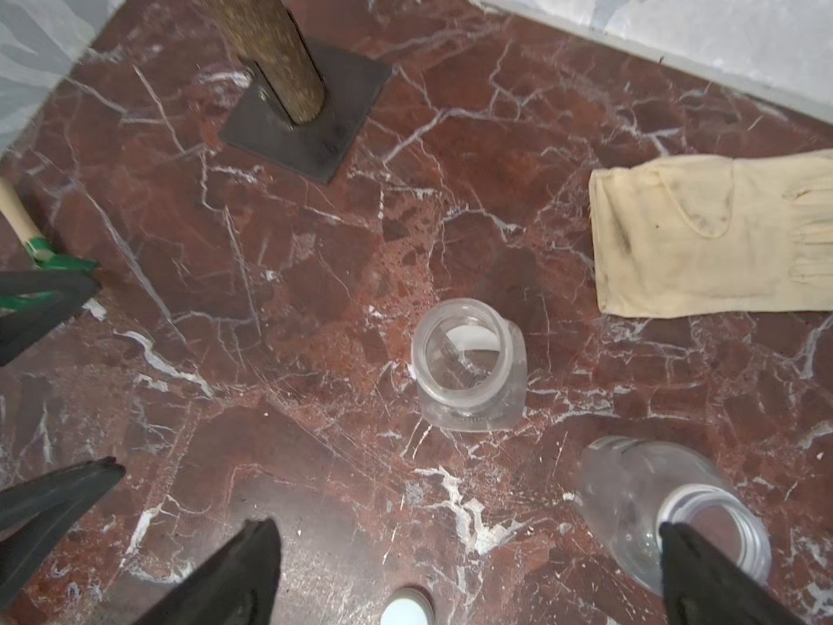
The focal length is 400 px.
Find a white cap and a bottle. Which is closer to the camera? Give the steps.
White cap: at (408, 617), depth: about 30.3 cm
Bottle: at (649, 483), depth: about 20.7 cm
Comparison: 20.7 < 30.3
Closer to the camera: bottle
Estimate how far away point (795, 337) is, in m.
0.335
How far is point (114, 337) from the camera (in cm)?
39.2
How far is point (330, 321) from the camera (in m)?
0.376
